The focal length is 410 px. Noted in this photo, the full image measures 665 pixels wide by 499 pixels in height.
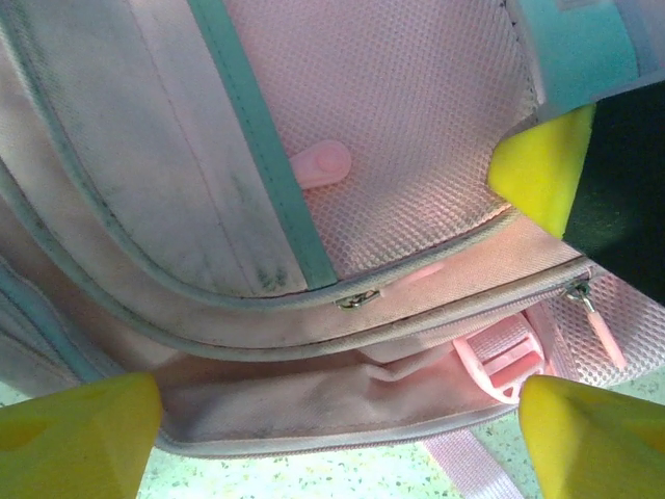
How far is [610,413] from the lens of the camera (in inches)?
2.86

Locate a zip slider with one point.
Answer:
(358,299)

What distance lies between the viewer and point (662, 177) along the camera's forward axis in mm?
89

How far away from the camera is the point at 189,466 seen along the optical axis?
18.4cm

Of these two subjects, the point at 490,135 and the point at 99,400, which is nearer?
the point at 99,400

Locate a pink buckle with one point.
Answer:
(499,364)

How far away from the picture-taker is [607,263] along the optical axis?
0.324 feet

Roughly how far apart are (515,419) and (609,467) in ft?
0.583

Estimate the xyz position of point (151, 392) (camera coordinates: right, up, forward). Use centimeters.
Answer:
(-4.0, -3.2, 8.9)

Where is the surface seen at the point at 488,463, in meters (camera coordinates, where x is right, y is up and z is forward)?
(0.085, -0.116, 0.217)

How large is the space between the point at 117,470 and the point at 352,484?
0.494 feet

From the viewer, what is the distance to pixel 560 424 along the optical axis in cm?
7.9

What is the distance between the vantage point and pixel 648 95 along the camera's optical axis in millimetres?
90

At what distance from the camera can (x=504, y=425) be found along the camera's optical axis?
0.724 ft

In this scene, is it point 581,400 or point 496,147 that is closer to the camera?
point 581,400

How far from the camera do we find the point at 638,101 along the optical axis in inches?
3.60

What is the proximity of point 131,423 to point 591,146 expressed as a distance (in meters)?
0.124

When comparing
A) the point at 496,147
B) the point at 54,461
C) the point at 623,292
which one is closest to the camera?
the point at 54,461
